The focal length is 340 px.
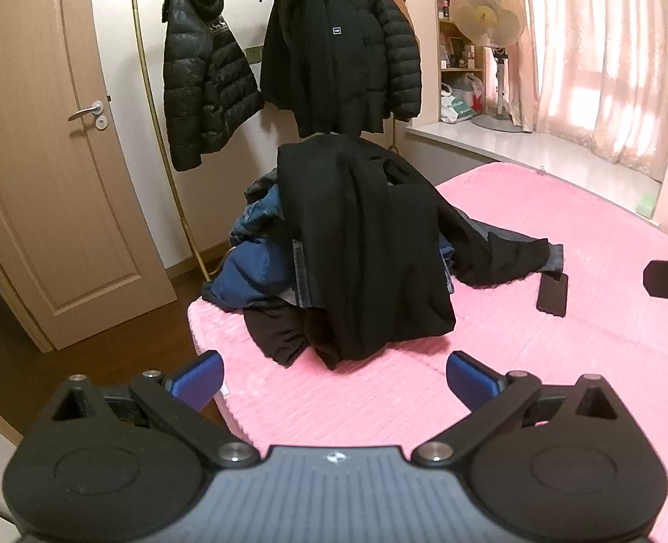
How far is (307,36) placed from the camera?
1083mm

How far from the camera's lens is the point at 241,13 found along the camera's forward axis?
1209 mm

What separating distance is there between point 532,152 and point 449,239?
125.7 centimetres

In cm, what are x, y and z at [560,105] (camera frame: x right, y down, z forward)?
(147.6, -109.5, 173.5)

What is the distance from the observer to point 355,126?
4.034 feet

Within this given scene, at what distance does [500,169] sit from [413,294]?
110.5 cm

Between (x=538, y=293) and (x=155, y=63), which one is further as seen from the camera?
(x=155, y=63)

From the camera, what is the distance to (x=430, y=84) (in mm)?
1840

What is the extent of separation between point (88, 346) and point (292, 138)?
1474 millimetres

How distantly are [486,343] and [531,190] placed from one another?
2.877 feet

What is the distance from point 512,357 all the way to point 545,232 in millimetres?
556

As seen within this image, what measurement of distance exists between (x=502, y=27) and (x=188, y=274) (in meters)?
2.23

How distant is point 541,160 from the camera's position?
150.0 cm

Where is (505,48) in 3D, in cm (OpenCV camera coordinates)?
(107.2, -141.5, 166.9)

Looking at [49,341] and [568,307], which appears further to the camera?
[49,341]

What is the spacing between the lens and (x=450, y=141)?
1765mm

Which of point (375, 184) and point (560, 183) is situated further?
point (560, 183)

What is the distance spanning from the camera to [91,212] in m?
1.06

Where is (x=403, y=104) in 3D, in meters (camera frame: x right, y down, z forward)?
(0.263, -0.641, 1.222)

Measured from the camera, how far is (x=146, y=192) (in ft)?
4.61

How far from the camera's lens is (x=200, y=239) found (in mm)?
1754
